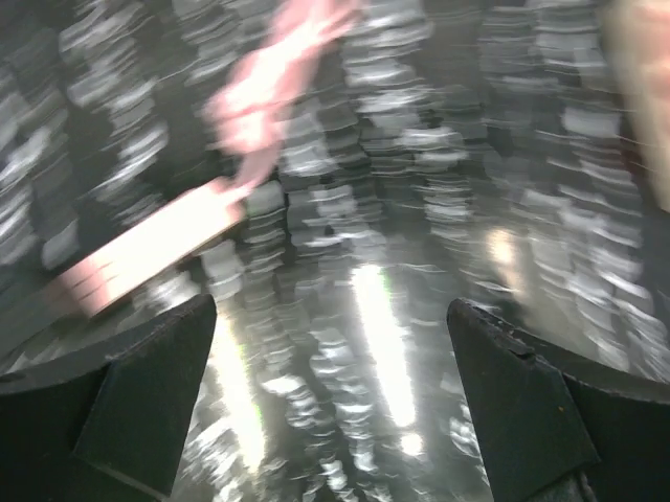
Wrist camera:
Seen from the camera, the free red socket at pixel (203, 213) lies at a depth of 14.5 inches.
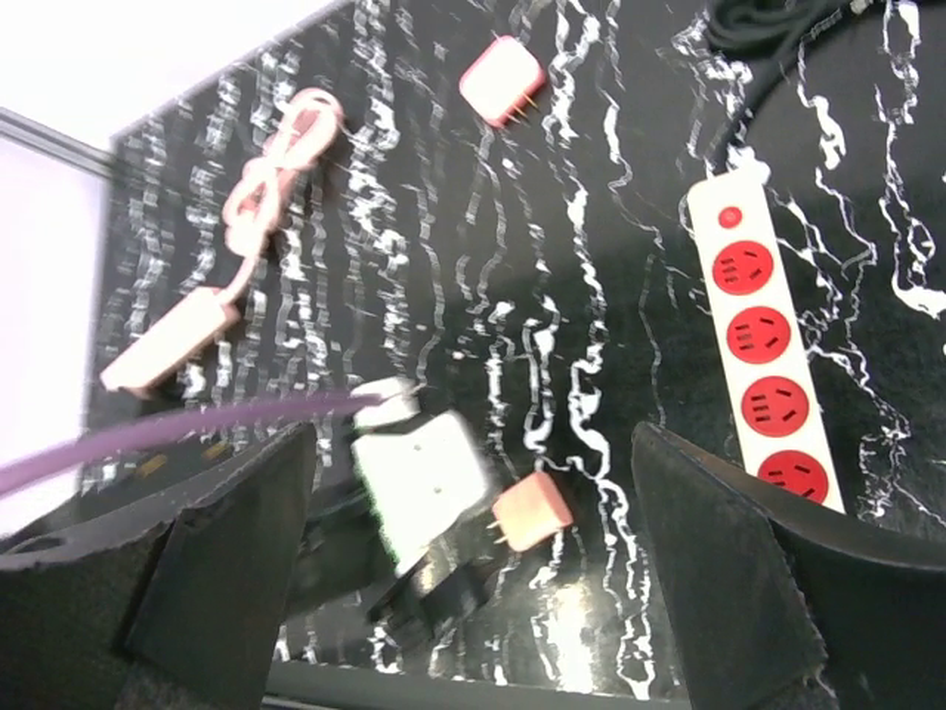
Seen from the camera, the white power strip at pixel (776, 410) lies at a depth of 13.4 inches.
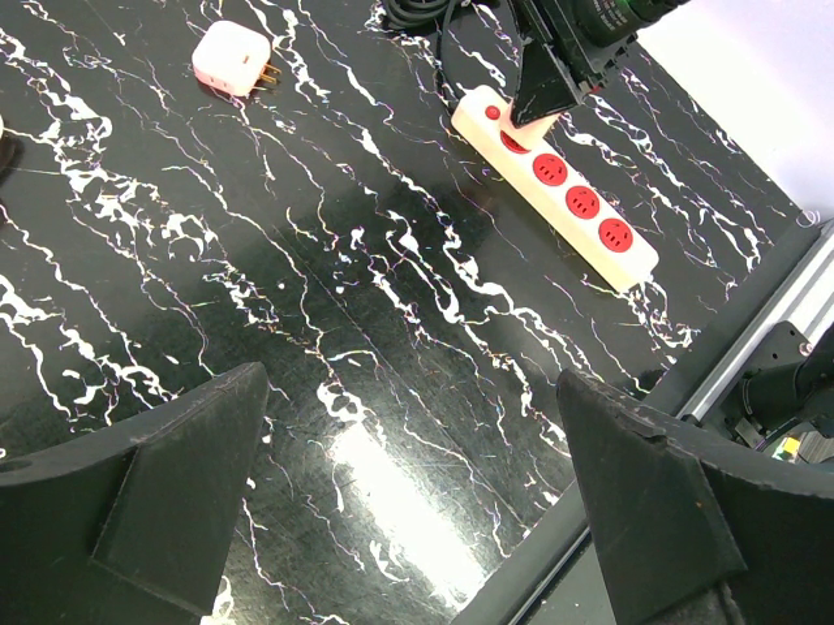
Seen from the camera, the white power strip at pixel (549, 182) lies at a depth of 19.2 inches.
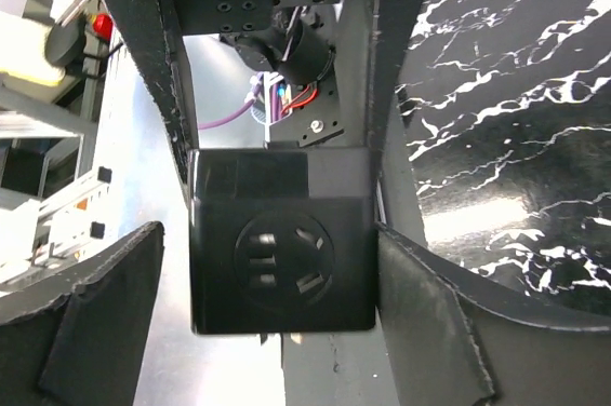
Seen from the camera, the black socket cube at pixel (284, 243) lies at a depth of 5.0 inches.
